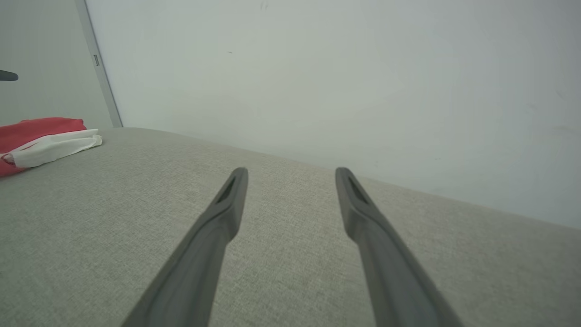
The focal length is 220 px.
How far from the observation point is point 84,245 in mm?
183

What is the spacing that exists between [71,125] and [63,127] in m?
0.020

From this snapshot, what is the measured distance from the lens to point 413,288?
2.21 inches

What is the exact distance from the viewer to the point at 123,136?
45.6 centimetres

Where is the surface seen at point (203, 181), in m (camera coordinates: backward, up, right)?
(-0.281, -0.026, -0.108)

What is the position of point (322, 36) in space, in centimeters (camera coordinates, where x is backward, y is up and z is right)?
(-43.5, 24.7, 6.8)

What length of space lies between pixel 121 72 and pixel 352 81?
82.7 cm

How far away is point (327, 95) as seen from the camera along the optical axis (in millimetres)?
475

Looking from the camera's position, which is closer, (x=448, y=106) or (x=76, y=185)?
(x=76, y=185)

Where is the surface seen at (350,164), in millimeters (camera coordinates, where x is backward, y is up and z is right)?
(-510, -9, 142)

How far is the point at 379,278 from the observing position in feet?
0.204

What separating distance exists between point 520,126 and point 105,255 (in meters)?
0.575

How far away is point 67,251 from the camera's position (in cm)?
17.7

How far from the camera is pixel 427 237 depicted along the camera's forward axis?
19.9 centimetres

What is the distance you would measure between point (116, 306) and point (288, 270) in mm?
116

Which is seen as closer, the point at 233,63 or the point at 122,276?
the point at 122,276

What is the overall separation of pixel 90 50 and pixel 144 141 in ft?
2.110

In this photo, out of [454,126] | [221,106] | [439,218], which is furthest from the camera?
[221,106]

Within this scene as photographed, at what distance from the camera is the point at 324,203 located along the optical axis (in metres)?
0.244

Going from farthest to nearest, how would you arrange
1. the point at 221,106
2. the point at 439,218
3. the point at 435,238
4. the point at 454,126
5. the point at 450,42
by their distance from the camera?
the point at 221,106 → the point at 454,126 → the point at 450,42 → the point at 439,218 → the point at 435,238

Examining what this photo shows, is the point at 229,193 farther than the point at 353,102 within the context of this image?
No

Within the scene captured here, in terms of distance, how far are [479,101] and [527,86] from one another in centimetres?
6.5

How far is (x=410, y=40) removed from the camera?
0.373m
